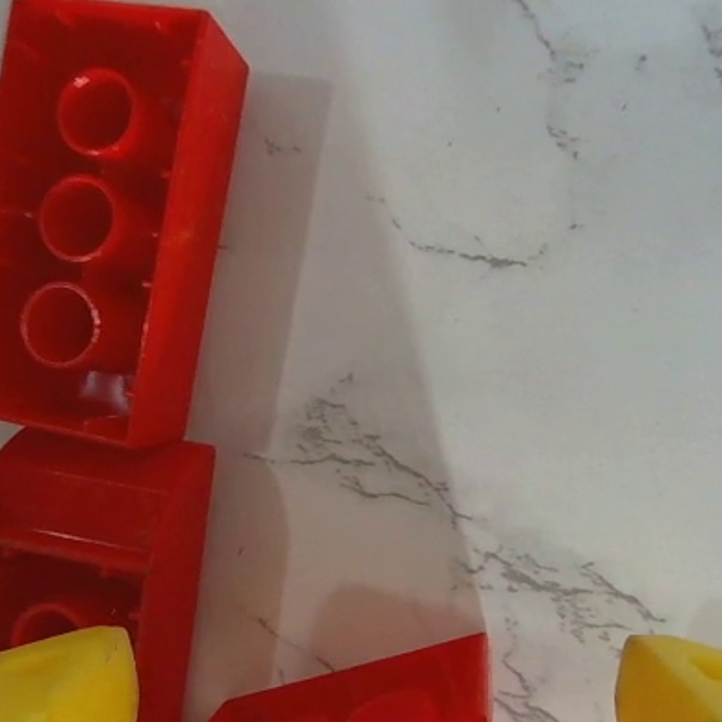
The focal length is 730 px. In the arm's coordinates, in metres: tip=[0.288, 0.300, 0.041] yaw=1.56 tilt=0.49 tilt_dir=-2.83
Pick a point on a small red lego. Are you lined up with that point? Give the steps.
Small red lego: at (119, 95)
Spot straight below the gripper: (406, 611)
Error right in the picture ≈ -0.040 m
Error up in the picture ≈ 0.080 m
Picture right, in the arm's axes = (cos(yaw), sin(yaw)) = (cos(1.56), sin(1.56)) = (0.011, 1.000)
Picture up, in the arm's axes = (-sin(yaw), cos(yaw)) = (-1.000, 0.011)
Move = error right × picture right + error up × picture up = -0.040 × (0.011, 1.000) + 0.080 × (-1.000, 0.011) = (-0.080, -0.039) m
Goal = tip + move = (0.288, 0.300) + (-0.080, -0.039) = (0.208, 0.261) m
Distance to move = √((-0.080)² + (-0.039)²) = 0.089 m
Lined up (within 0.02 m)? 0.089 ≥ 0.02, so no
